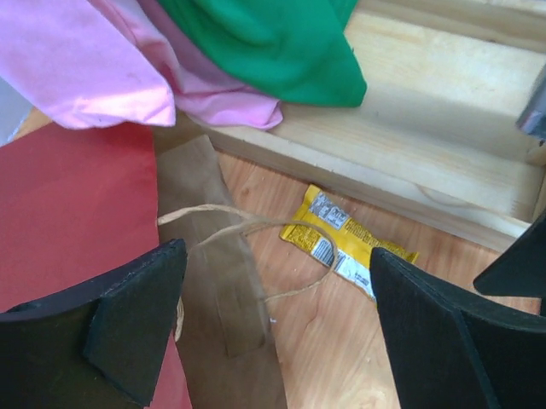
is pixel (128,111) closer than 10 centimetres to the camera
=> Nope
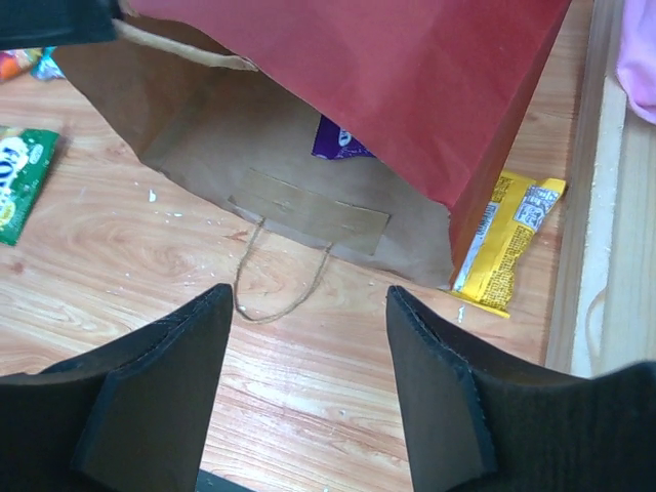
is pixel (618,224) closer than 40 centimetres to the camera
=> Yep
